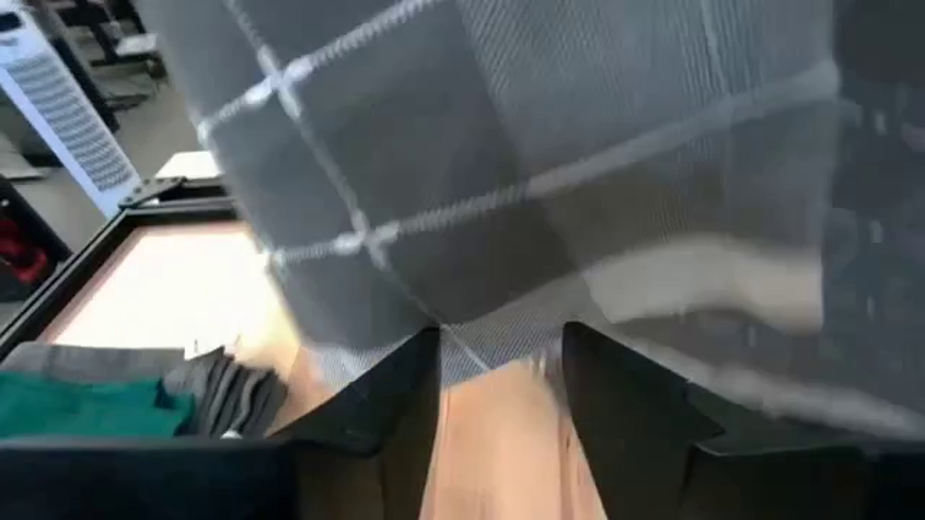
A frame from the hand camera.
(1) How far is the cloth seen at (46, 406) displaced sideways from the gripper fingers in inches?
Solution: 13 inches to the left
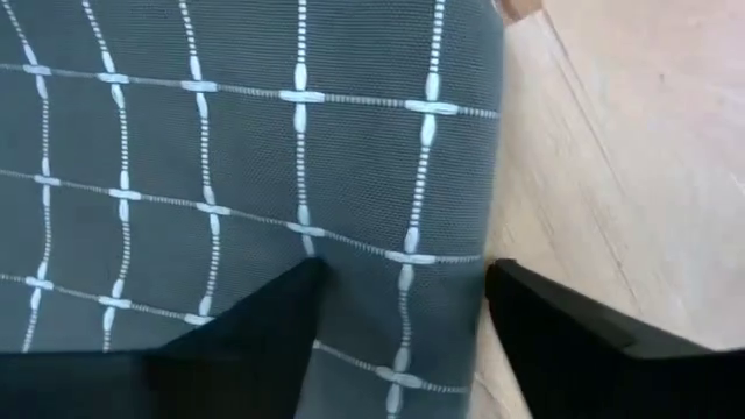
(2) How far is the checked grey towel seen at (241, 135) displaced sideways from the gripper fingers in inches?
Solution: 2 inches to the left
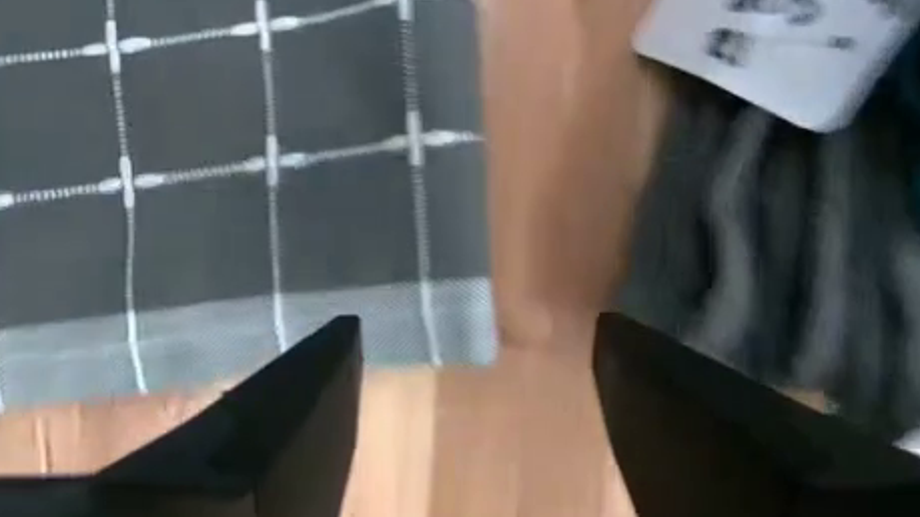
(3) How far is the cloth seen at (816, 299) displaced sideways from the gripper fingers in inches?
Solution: 3 inches to the right
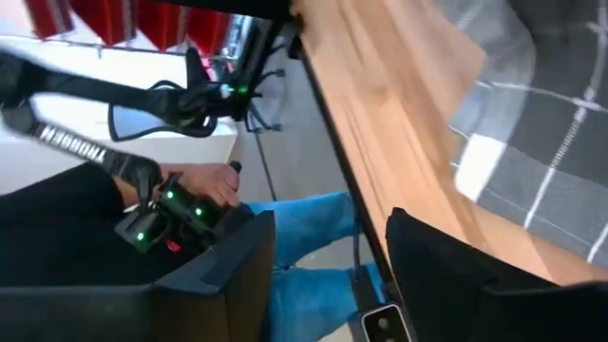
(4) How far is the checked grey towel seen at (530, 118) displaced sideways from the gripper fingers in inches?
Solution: 5 inches to the right
